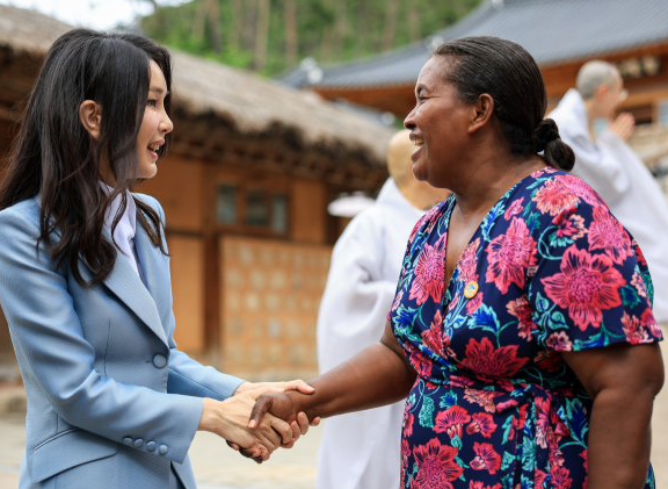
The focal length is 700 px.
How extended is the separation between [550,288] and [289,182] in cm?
839

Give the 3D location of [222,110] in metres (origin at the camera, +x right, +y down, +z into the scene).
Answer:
(-1.11, -1.33, 7.03)

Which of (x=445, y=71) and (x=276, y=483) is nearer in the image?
(x=445, y=71)

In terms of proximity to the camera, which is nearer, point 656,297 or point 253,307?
point 656,297

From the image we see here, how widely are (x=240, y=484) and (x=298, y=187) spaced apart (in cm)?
598

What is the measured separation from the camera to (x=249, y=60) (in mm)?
23278

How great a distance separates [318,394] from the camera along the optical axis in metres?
1.85

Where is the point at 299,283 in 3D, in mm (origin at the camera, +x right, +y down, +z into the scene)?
(-468, 540, 9614)

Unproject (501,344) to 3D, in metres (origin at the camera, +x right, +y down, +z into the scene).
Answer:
(0.31, 0.18, 1.29)

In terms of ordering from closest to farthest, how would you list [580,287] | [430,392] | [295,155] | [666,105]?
[580,287] → [430,392] → [295,155] → [666,105]

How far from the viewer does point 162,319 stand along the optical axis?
1.64 m

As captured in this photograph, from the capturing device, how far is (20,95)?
20.4ft

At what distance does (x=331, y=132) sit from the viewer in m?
8.50

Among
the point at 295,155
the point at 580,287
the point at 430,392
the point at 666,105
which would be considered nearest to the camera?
the point at 580,287

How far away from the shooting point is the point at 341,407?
184 centimetres

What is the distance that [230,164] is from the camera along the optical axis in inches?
342

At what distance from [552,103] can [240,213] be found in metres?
8.39

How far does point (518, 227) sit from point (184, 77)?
638 centimetres

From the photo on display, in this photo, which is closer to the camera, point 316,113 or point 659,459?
point 659,459

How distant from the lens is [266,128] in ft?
24.9

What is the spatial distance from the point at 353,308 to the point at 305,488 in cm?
169

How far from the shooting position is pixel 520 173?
1.47m

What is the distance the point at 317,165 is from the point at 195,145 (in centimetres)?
193
